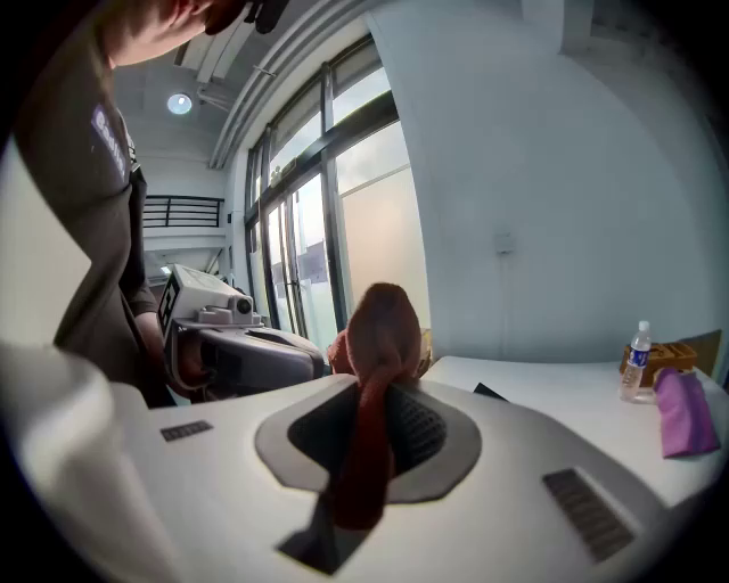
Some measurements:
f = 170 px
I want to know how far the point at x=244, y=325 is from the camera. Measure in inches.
about 6.4 in
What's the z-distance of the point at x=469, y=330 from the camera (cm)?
about 71.2 cm
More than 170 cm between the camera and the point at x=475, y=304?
no
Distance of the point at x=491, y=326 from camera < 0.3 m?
no
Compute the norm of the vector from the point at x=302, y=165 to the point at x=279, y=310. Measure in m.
about 1.964 m
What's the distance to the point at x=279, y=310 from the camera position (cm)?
about 237.9 cm
